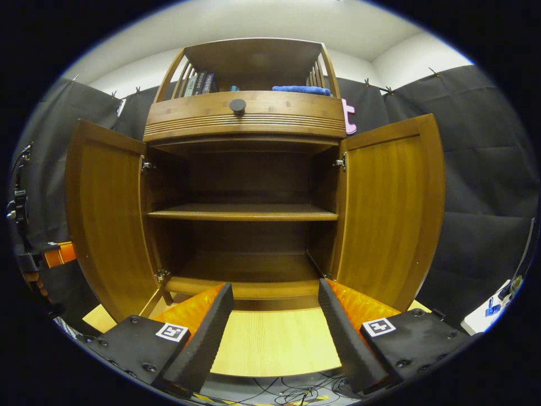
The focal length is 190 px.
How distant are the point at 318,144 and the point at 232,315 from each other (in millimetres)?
682

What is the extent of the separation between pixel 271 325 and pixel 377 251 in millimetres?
419

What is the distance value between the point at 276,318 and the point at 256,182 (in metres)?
0.65

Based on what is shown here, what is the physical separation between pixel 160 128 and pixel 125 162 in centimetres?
14.9

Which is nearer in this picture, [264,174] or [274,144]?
[274,144]

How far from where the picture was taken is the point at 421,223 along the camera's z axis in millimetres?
206

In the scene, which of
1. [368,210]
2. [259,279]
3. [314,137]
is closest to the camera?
[368,210]

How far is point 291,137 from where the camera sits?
436 millimetres

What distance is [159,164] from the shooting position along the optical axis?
0.51 meters

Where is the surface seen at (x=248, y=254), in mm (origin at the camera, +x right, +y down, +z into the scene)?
(-114, 299, 871)

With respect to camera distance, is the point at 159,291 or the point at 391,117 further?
the point at 391,117

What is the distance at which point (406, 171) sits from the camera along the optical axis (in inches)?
9.38

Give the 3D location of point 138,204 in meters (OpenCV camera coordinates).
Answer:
(-0.374, 0.004, 0.404)

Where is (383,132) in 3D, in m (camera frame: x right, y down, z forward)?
(0.224, -0.161, 0.276)

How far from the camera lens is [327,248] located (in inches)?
22.39

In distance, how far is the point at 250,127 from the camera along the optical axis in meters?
0.42

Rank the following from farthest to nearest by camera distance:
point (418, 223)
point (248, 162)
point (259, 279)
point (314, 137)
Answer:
point (248, 162) → point (259, 279) → point (314, 137) → point (418, 223)

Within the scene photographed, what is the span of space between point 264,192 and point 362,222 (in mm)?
528

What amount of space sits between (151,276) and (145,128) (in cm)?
51.1

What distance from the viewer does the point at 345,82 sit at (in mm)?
963

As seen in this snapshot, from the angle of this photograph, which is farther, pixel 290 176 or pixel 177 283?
pixel 290 176

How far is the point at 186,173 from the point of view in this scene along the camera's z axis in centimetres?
74.2

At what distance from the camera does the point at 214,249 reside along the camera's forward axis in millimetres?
864
